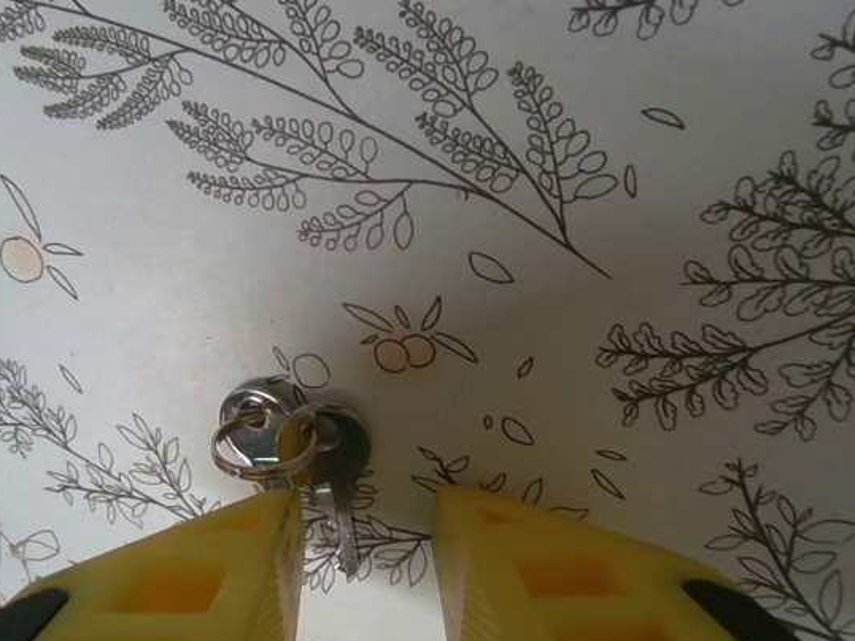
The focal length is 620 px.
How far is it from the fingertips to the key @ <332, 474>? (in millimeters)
8 mm

